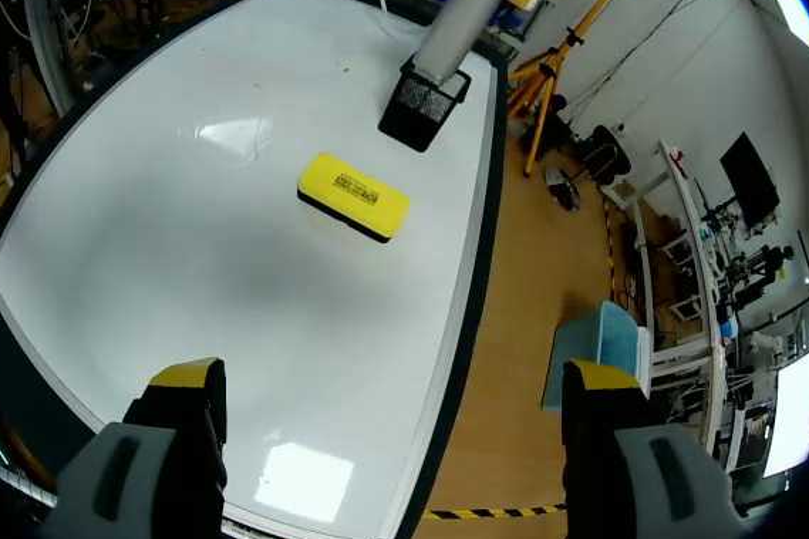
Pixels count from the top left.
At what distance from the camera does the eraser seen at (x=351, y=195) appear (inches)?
11.5 in
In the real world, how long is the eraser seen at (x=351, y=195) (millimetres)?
115 mm
